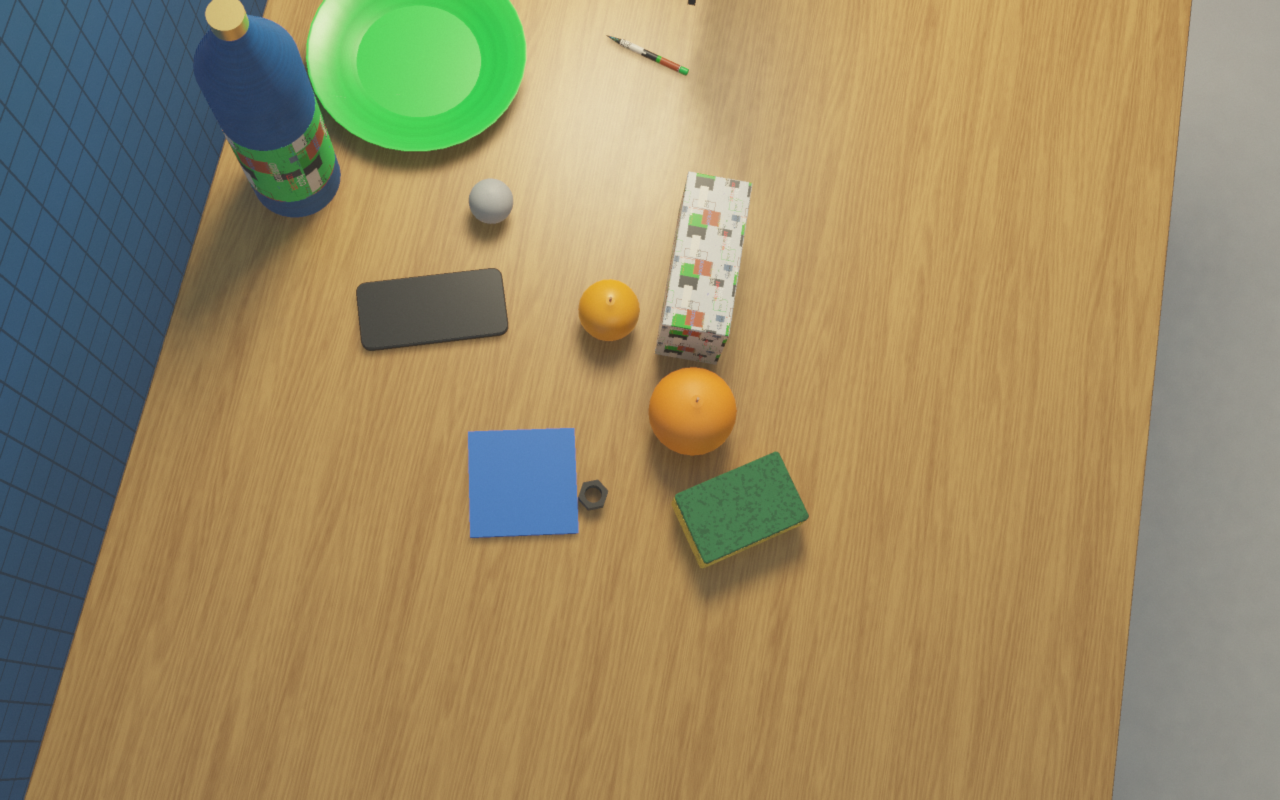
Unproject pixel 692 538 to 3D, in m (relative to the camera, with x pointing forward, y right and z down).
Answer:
(1.252, 0.049, 0.129)

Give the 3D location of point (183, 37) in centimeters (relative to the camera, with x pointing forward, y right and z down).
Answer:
(160.2, -54.5, -43.3)

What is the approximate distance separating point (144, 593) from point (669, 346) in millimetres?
541

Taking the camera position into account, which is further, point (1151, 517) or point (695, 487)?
point (1151, 517)

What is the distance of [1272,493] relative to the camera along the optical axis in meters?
2.306

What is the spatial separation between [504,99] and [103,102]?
43.3 cm

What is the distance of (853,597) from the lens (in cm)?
128.1

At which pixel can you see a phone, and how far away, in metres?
[431, 309], 1.316 metres

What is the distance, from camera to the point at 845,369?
1338mm

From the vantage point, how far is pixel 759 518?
1254 millimetres

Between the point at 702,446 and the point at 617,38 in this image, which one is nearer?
the point at 702,446

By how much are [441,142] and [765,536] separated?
0.507m

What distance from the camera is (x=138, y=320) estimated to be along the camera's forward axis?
1.647 metres

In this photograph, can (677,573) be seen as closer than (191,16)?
Yes

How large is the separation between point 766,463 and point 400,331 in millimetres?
377

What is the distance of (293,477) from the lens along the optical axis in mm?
1274

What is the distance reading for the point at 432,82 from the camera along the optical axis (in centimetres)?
138.1

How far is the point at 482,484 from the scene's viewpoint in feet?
4.195

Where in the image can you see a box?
[703,268]
